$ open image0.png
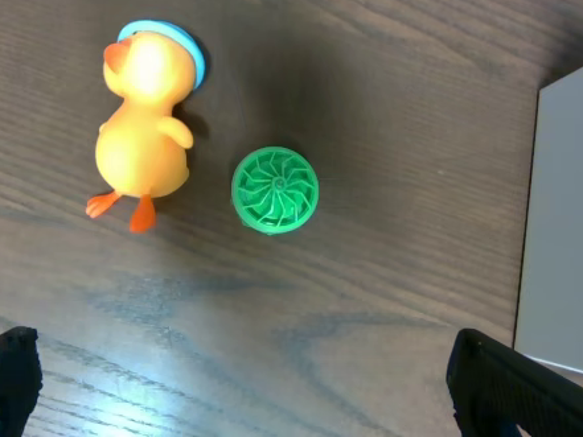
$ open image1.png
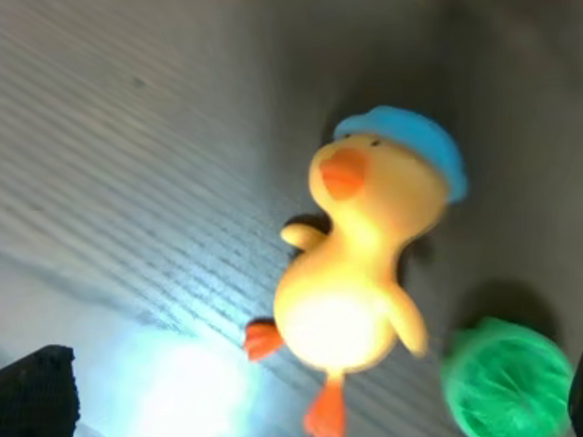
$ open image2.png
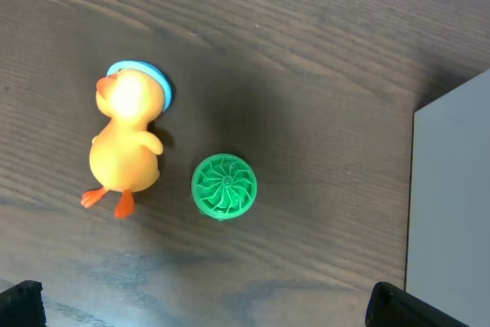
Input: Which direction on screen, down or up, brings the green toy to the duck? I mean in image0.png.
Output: Up.
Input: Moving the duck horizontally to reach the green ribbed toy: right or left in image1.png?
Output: Right.
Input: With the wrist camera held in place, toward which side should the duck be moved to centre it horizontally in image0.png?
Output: Right.
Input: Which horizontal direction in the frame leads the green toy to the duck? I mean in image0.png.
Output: Left.
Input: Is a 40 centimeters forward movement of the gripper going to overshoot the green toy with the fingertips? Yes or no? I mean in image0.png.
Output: Yes.
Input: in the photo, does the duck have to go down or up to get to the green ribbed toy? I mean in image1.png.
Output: Down.
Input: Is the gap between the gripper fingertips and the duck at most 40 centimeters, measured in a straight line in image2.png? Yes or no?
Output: Yes.
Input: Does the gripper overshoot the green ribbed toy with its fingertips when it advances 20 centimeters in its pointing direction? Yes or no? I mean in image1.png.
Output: Yes.
